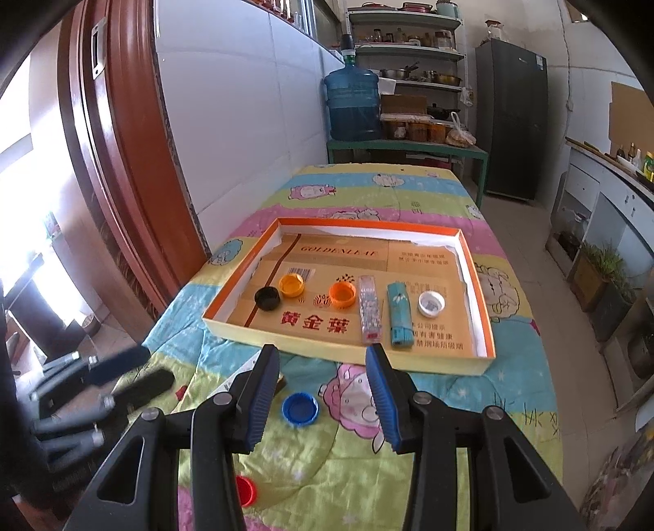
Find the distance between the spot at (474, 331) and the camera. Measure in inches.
9.4 inches
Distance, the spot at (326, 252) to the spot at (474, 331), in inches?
9.1 inches
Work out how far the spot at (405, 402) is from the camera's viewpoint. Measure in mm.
75 millimeters
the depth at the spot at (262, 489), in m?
0.147 meters
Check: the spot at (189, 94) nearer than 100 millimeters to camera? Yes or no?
no
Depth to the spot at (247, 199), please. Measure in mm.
513 millimeters
